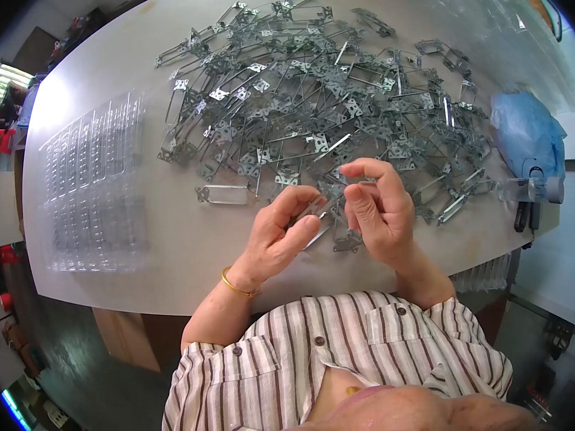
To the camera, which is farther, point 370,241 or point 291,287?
point 291,287

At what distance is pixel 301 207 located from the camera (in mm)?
278

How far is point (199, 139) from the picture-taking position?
13.45 inches

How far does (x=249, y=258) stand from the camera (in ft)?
0.89

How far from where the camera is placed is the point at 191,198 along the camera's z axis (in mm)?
360

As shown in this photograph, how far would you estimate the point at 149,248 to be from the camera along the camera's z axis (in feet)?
1.17

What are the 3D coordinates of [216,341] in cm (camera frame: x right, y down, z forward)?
(-12.0, 20.9, 31.0)

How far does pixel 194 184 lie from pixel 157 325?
2.211ft

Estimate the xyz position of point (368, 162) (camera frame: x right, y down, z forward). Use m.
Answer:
(0.081, -0.054, 0.207)

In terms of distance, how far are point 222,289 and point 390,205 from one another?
256mm

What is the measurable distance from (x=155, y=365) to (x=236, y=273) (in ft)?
2.91

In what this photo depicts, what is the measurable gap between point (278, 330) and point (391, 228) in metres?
0.18

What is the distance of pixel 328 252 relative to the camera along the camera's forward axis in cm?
36.1

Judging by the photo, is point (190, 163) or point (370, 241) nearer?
point (370, 241)

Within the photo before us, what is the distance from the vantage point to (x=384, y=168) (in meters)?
0.20

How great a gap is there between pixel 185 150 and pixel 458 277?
89.7 centimetres

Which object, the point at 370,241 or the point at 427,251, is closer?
the point at 370,241

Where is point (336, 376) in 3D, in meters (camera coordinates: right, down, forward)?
(0.053, 0.178, 0.191)

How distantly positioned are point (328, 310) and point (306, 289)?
0.11m

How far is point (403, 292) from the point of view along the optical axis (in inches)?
12.63

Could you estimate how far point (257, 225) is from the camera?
26.0cm
